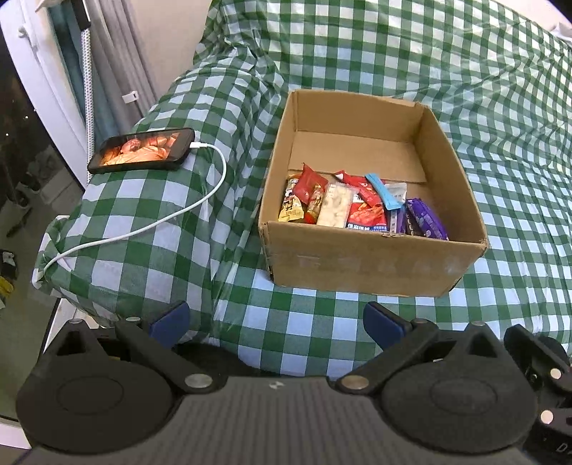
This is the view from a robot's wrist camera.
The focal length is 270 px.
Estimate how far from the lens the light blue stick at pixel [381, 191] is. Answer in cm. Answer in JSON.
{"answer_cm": 39.9}
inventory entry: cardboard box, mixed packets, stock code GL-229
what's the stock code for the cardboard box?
the stock code is GL-229.
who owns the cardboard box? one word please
unknown
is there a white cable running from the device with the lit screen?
yes, a white cable comes out of one end of it.
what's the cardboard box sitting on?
green and white checked fabric
